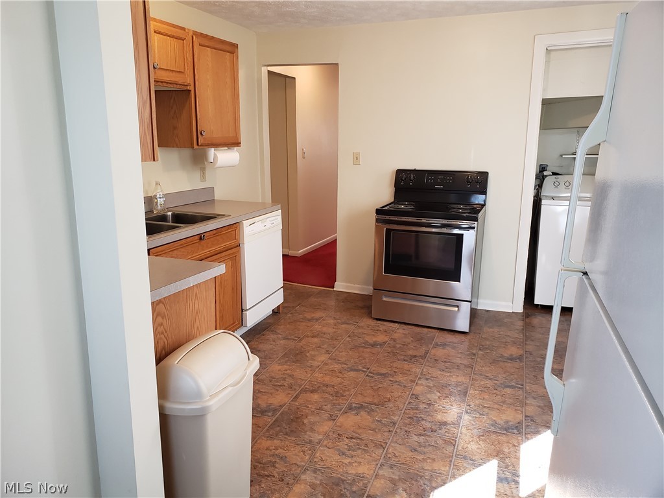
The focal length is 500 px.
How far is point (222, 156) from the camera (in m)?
3.681
